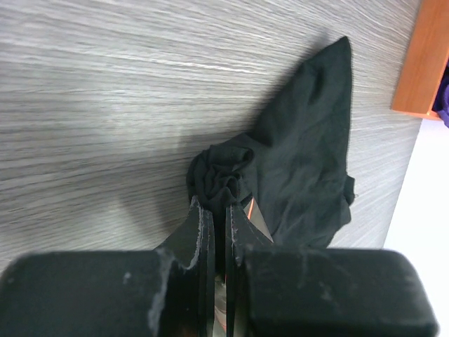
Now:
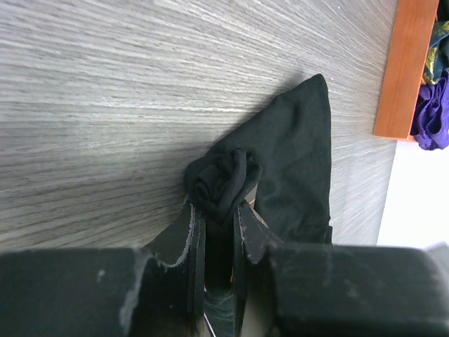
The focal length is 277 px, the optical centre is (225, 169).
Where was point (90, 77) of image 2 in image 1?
[52, 19]
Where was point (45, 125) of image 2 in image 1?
[5, 64]
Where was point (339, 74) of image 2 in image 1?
[350, 38]
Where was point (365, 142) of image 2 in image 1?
[380, 117]
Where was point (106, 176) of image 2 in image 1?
[74, 122]
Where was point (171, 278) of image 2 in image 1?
on the gripper
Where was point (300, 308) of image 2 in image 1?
on the gripper
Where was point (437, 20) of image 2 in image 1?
out of view
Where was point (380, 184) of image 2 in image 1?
[397, 164]
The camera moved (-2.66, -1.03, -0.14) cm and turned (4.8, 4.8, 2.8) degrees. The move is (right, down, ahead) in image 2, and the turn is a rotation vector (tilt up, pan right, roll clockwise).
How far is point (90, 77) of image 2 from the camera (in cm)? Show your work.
Same point in image 1: (52, 19)
Lens distortion: small
Corrected for the turn = (52, 19) rotated by (-4.8, -4.8, -2.8) degrees = (19, 49)
Shift in x = 19 - 90 = -71 px
Pixels from centre = 19 - 225 = -206 px
Depth = (focal length · move right - pixels from centre · move ahead) / shift = (277 · (-2.66) - (-206) · (-0.14)) / (-71) = (-736.82 - 28.84) / (-71) = -765.66 / (-71) = 10.8 cm
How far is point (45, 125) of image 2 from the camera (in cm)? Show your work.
Same point in image 1: (5, 64)
Lens distortion: small
Corrected for the turn = (5, 64) rotated by (-4.8, -4.8, -2.8) degrees = (-33, 95)
Shift in x = -33 - 45 = -78 px
Pixels from centre = -33 - 225 = -258 px
Depth = (focal length · move right - pixels from centre · move ahead) / shift = (277 · (-2.66) - (-258) · (-0.14)) / (-78) = (-736.82 - 36.12) / (-78) = -772.94 / (-78) = 9.9 cm
